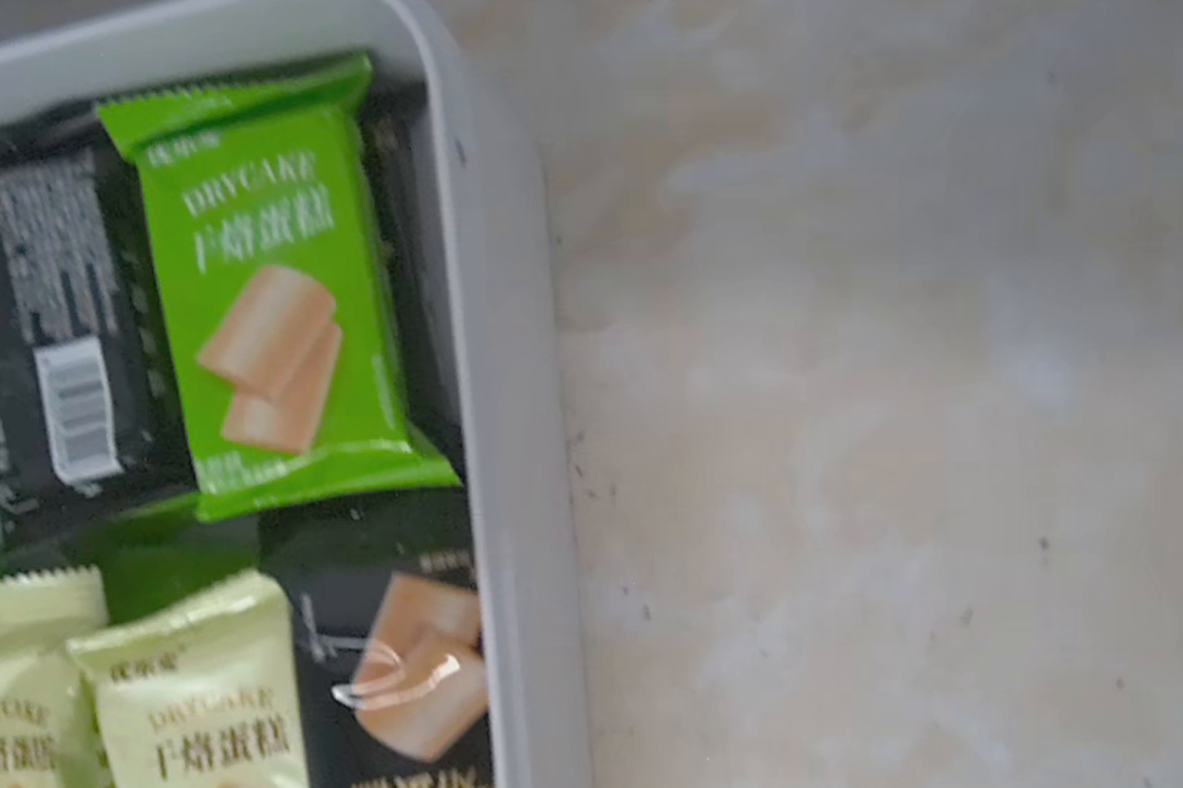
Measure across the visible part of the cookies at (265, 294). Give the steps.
Actual size ≈ 4.3 cm
Edge pixels: (164, 316), (384, 270)
Size in pixels = sqrt((384 - 164)^2 + (316 - 270)^2) = 225 px
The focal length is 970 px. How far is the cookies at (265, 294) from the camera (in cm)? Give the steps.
Depth = focal length * actual size / size in pixels = 970 * 4.3 / 225 = 18.5 cm
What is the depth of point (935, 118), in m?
0.177
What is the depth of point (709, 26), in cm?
18.5
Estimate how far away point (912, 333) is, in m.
0.182
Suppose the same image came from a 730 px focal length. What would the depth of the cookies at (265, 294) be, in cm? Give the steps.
Depth = focal length * actual size / size in pixels = 730 * 4.3 / 225 = 14.0 cm
